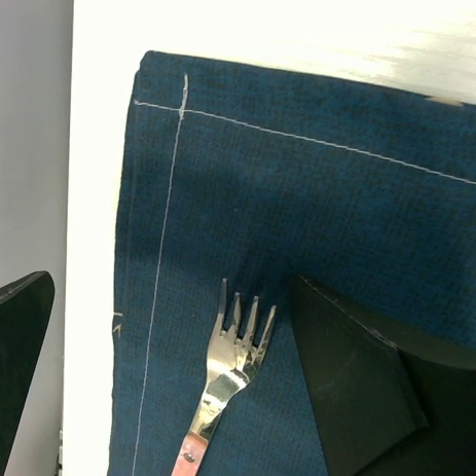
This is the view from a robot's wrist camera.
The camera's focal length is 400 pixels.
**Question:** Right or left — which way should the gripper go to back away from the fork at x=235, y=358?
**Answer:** Left

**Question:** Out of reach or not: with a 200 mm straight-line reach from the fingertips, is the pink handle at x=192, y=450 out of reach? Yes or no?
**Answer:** No

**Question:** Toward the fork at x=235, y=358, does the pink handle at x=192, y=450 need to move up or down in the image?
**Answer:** Up

